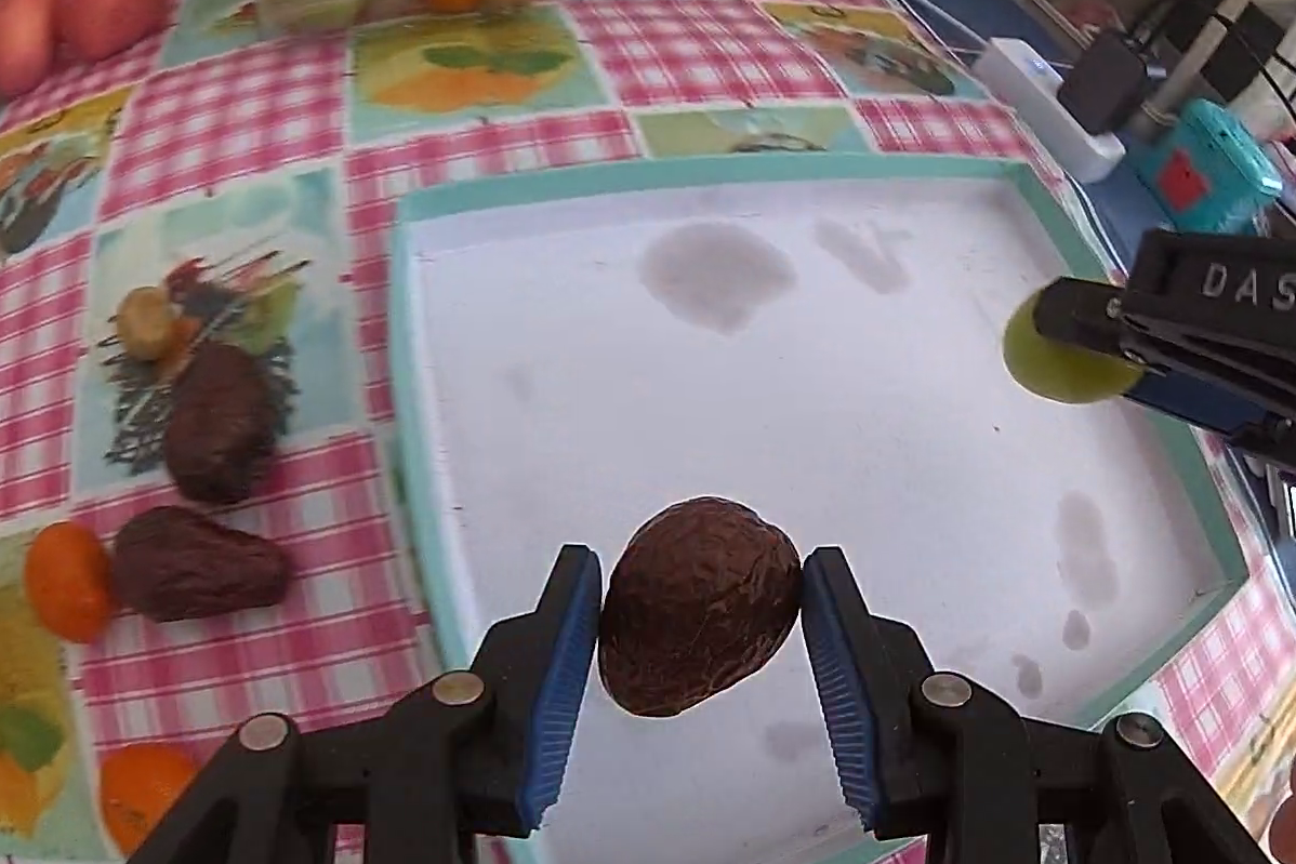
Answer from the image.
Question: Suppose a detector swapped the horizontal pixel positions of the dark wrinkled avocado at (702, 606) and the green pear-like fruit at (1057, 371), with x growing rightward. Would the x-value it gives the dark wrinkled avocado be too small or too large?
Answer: too large

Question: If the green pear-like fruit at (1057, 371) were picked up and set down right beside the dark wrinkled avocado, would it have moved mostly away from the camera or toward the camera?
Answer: toward the camera

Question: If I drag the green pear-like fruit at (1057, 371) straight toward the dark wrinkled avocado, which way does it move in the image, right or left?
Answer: left

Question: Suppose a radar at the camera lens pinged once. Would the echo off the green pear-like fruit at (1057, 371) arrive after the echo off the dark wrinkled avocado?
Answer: yes

